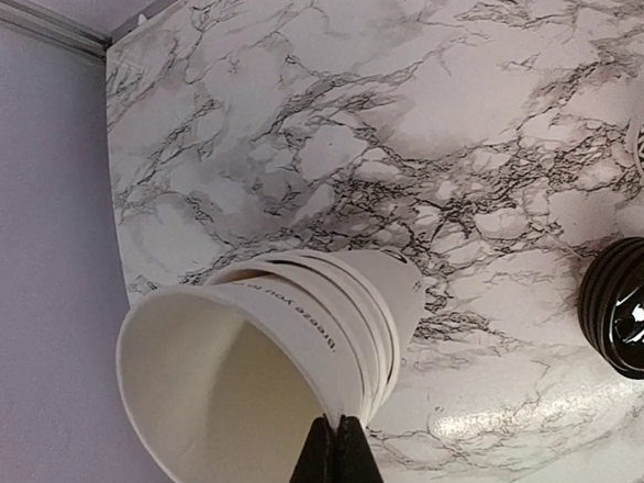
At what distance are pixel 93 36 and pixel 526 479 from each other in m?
0.715

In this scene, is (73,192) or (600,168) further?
(73,192)

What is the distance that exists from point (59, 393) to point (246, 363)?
30.9 centimetres

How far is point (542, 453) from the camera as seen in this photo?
0.777 ft

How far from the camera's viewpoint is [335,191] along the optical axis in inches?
11.52

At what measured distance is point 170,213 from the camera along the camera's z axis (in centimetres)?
35.3

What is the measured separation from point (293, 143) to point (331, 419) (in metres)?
0.253

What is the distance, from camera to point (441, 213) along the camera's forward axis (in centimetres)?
26.5

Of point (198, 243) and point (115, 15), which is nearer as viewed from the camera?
point (198, 243)

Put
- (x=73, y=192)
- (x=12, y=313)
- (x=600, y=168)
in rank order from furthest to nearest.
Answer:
1. (x=73, y=192)
2. (x=12, y=313)
3. (x=600, y=168)

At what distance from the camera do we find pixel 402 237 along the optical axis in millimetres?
276

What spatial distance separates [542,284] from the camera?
24.0cm

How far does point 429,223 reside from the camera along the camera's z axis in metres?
0.269

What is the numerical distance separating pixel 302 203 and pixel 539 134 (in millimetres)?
195

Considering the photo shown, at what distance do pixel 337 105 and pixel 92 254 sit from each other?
0.332 m

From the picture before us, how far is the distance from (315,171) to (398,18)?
151 millimetres

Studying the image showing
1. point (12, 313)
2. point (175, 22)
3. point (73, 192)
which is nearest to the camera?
point (12, 313)

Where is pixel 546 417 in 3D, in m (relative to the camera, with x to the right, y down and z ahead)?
(0.179, 0.142, 0.237)

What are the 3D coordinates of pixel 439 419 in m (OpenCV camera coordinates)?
(0.094, 0.146, 0.268)

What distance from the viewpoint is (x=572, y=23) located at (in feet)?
0.717

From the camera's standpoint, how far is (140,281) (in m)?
0.373

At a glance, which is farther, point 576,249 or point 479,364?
point 479,364

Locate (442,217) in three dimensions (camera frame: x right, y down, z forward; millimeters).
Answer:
(89, -17, 265)
